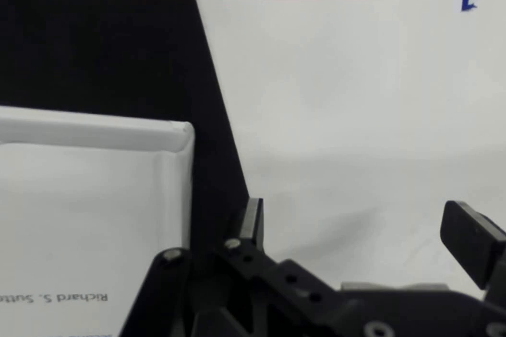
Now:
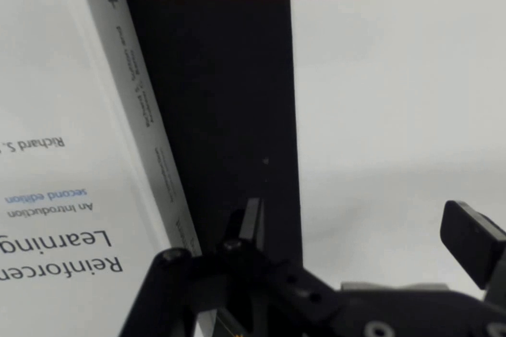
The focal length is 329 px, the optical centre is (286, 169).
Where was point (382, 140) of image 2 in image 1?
[341, 202]
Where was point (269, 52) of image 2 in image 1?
[208, 141]
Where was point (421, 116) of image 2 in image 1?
[376, 174]
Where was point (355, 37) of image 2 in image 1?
[295, 113]
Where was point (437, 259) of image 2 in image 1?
hidden
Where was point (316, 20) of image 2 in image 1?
[252, 104]
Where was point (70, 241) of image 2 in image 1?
out of view
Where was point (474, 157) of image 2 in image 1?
[435, 202]
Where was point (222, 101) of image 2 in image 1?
hidden
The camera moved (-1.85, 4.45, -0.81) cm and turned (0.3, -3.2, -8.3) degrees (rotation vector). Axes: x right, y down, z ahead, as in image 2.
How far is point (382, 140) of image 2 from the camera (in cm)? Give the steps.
Match in image 1: (341, 202)
Lens distortion: small
Corrected for the turn = (341, 202) rotated by (-0.3, 3.2, 8.3) degrees = (355, 213)
Shift in y = 213 - 140 = 73 px
Pixels from centre = 213 - 169 = 44 px
Depth = (focal length * move down - pixels from centre * move ahead) / shift = (329 * 4.45 - 44 * (-0.81)) / 73 = (1464.05 - (-35.64)) / 73 = 1499.69 / 73 = 20.5 cm
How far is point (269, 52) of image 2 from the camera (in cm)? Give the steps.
Match in image 1: (208, 141)
Lens distortion: small
Corrected for the turn = (208, 141) rotated by (-0.3, 3.2, 8.3) degrees = (232, 134)
Shift in y = 134 - 52 = 82 px
Pixels from centre = 134 - 169 = -35 px
Depth = (focal length * move down - pixels from centre * move ahead) / shift = (329 * 4.45 - (-35) * (-0.81)) / 82 = (1464.05 - 28.35) / 82 = 1435.7 / 82 = 17.5 cm
